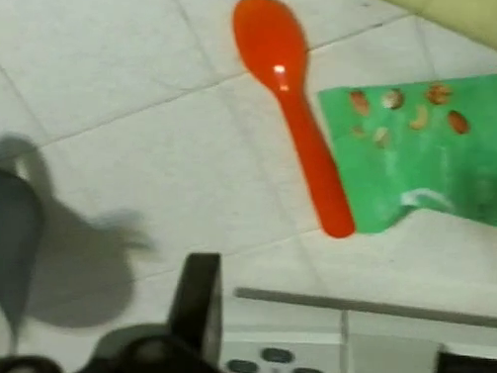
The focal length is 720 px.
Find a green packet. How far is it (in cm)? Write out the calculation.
Pixel: (427, 137)
Endpoints: (420, 82), (432, 208)
Apparent size = sqrt((432 - 420)**2 + (208 - 82)**2) = 127 px
Physical size ~ 6.6 cm
Depth = focal length * physical size / apparent size = 720 * 6.6 / 127 = 37.4 cm
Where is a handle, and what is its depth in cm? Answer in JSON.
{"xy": [317, 164], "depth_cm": 40.3}
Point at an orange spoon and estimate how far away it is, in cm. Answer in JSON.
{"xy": [265, 26], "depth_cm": 36.1}
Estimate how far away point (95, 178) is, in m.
0.432
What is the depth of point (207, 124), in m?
0.404
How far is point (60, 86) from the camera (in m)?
0.398
